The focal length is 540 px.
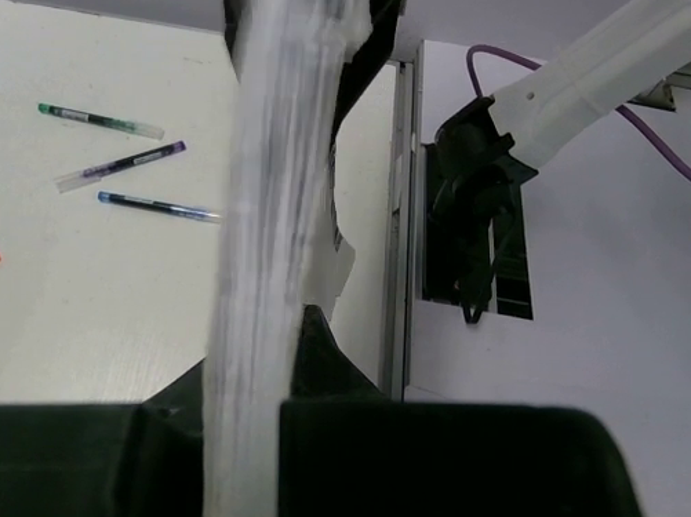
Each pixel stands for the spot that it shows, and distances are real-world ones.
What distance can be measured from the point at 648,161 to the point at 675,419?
33.2 cm

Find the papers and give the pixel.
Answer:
(284, 167)

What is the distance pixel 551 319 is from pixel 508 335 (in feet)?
0.178

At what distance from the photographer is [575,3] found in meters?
0.692

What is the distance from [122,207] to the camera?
1.791ft

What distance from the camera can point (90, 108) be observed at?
600 mm

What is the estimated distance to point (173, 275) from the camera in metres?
0.520

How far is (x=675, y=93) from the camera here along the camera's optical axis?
78.8 centimetres

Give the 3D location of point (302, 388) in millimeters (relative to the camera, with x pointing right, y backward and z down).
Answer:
(-7, -86, 21)

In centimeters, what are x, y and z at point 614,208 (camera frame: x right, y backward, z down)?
(31.8, -66.0, -5.9)

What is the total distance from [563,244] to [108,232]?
491mm

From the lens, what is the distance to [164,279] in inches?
20.36

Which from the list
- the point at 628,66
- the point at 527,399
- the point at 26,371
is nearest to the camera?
the point at 628,66

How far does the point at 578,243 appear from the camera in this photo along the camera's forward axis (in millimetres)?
626

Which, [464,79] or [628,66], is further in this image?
[464,79]

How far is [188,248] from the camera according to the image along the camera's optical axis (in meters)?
0.537

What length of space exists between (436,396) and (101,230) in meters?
0.365

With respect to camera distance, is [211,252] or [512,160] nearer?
[512,160]
